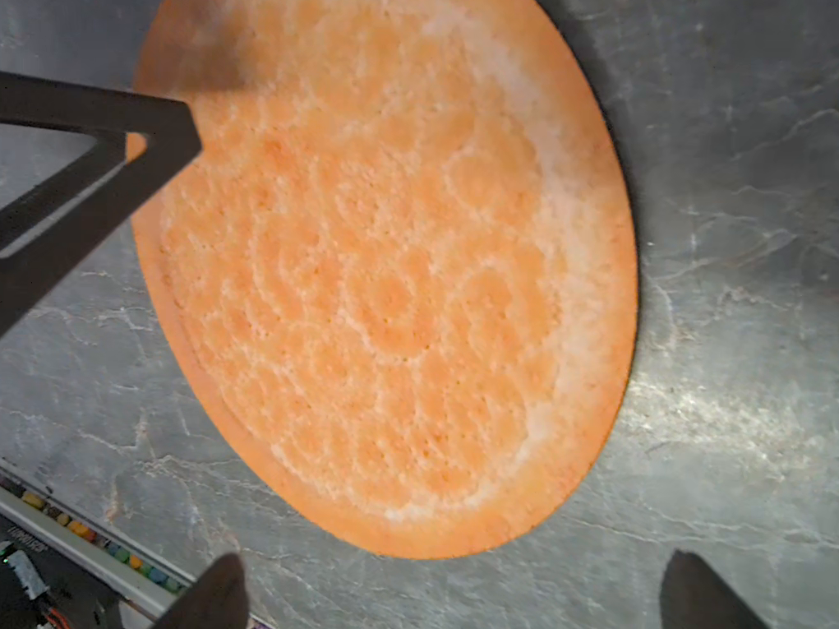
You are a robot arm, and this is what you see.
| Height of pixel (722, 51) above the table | 0 millimeters |
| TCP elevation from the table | 85 millimeters |
